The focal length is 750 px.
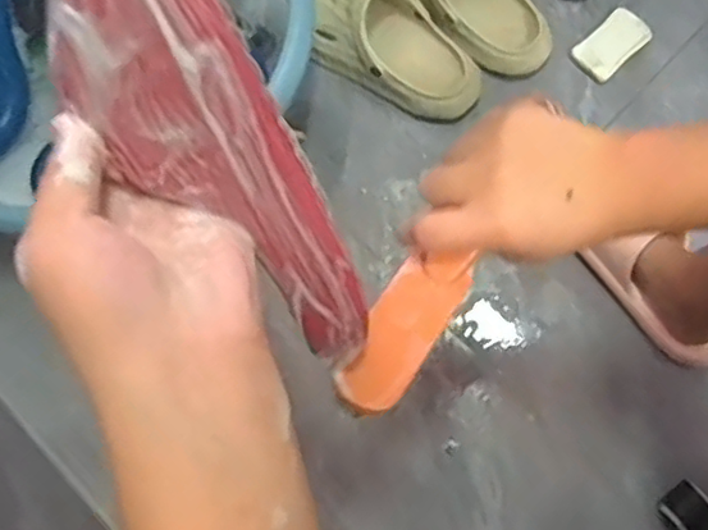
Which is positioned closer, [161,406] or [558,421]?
[161,406]

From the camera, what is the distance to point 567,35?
0.910m

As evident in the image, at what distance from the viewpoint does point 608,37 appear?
2.927 ft

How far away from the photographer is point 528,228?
1.202ft

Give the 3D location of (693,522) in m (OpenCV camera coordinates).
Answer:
(0.348, 0.263, 0.747)

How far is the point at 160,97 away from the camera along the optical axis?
0.923ft

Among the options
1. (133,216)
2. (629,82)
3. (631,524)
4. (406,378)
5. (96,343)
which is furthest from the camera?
(629,82)

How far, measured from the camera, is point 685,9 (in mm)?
910

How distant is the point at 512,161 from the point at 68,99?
204 millimetres

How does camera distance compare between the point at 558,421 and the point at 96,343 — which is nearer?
the point at 96,343

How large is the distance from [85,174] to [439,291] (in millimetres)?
189

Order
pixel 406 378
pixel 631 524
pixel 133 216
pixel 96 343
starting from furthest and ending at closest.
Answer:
pixel 631 524, pixel 406 378, pixel 133 216, pixel 96 343

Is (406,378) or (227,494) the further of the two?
(406,378)

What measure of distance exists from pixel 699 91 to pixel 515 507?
0.552 m

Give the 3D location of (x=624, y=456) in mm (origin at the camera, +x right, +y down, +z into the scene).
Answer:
(303, 213, 819)

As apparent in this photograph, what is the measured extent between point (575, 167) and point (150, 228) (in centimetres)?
21.0

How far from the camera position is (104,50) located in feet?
0.896

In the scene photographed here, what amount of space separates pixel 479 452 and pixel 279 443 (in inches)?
23.66

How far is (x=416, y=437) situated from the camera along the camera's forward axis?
0.837m

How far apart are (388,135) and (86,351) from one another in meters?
0.701

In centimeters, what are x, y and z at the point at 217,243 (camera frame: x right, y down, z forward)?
(-5.1, -0.9, 29.4)

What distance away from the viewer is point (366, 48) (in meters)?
0.867

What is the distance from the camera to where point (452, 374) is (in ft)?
2.799
